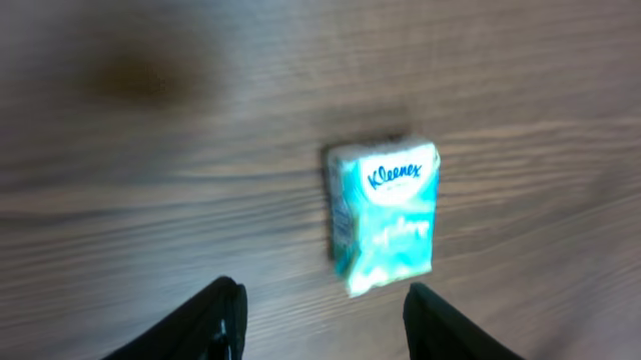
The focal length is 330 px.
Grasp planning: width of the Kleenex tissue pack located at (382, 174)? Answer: I'd estimate 0.054 metres.
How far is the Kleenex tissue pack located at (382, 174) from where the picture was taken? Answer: Its depth is about 0.151 metres.
